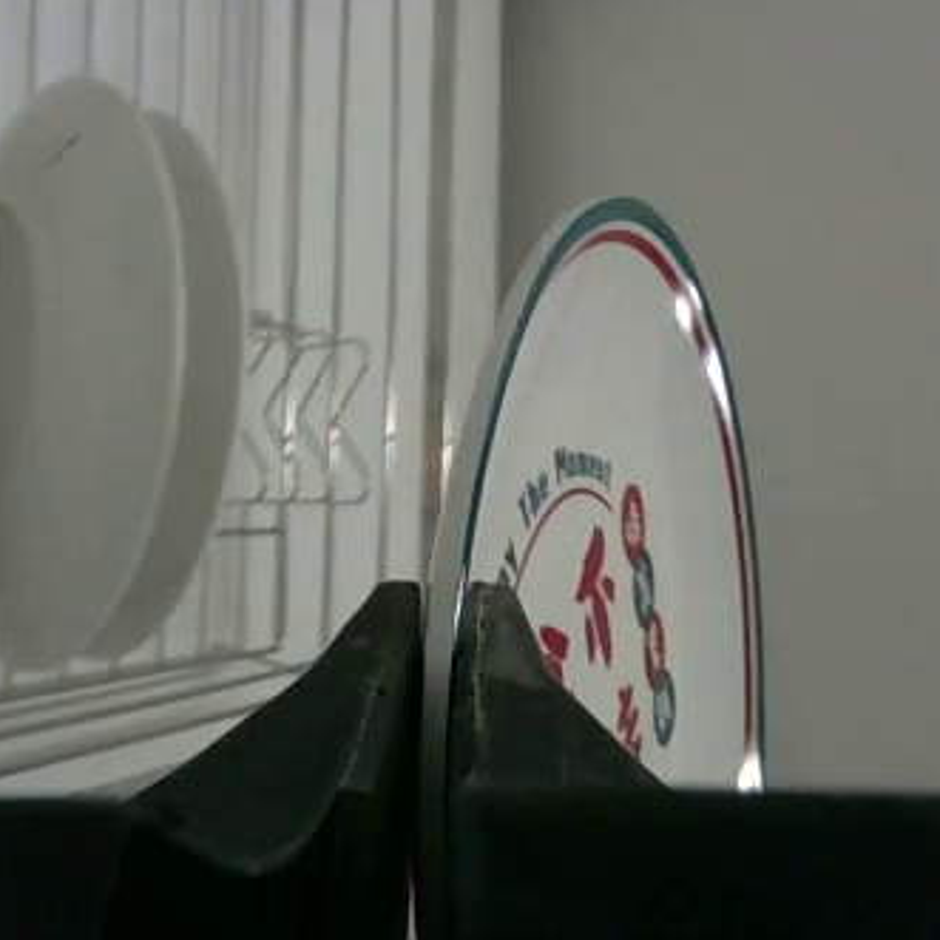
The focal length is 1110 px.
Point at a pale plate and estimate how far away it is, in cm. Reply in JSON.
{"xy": [78, 319], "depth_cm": 28.8}
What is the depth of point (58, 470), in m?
0.29
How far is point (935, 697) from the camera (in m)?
0.82
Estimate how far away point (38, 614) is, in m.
0.29
